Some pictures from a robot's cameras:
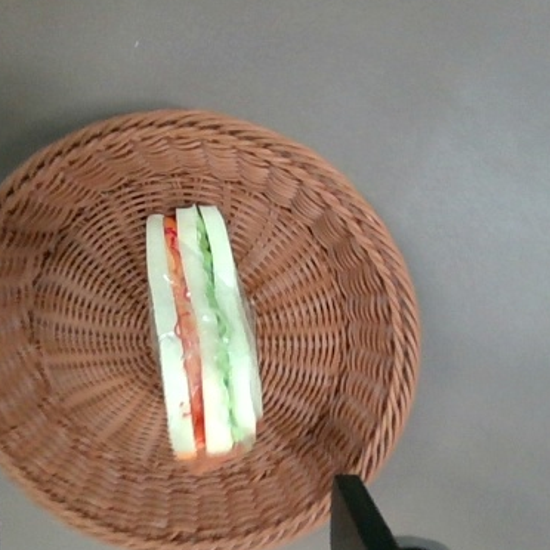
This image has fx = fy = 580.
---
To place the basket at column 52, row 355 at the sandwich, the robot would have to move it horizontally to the right in the image.
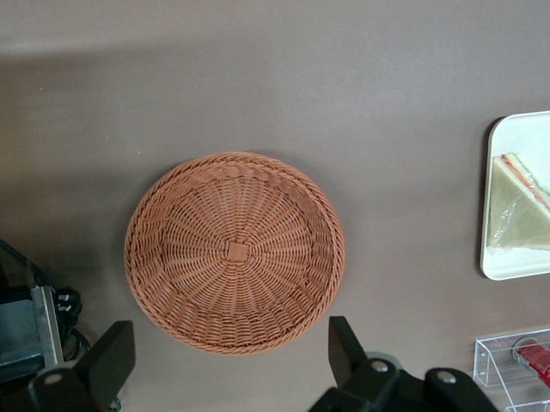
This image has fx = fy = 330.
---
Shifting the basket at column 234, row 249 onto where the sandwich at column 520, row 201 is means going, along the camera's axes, 411 mm right, 70 mm up and 9 mm back.
